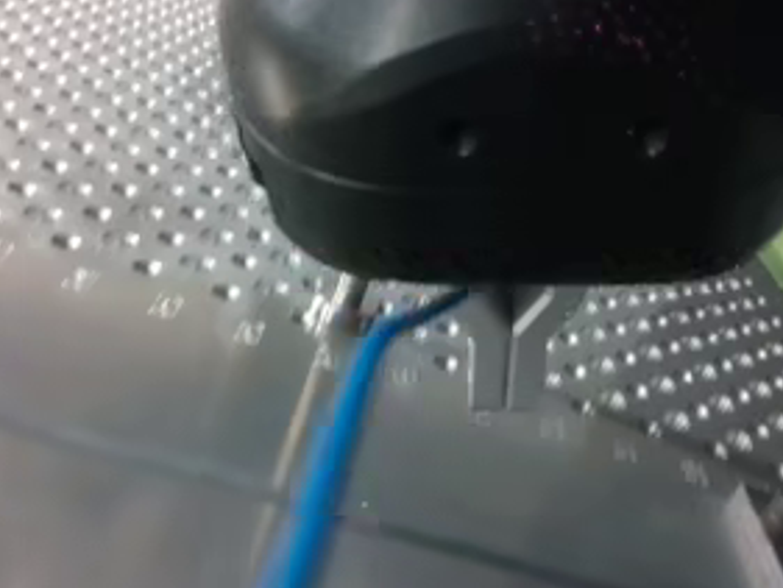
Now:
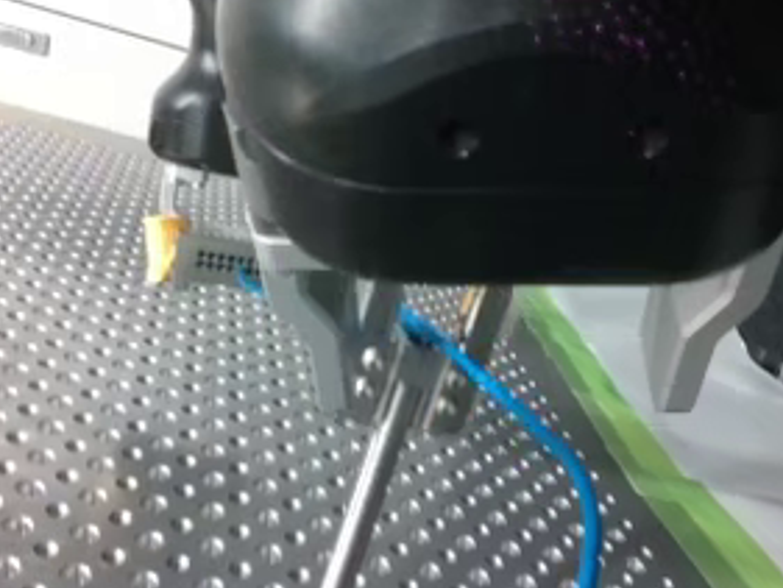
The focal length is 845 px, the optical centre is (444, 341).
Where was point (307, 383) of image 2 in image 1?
hidden
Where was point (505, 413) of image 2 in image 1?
hidden
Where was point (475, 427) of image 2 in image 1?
hidden
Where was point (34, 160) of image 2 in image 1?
out of view
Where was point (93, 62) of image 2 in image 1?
out of view
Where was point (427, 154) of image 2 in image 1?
on the gripper
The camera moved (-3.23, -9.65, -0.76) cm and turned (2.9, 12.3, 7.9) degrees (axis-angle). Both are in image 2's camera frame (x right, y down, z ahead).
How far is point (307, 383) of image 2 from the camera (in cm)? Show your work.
In image 1: hidden, so can't triangulate
Depth by eye ~ 42.4 cm
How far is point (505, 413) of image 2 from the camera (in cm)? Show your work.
In image 1: hidden, so can't triangulate
Depth by eye ~ 46.8 cm
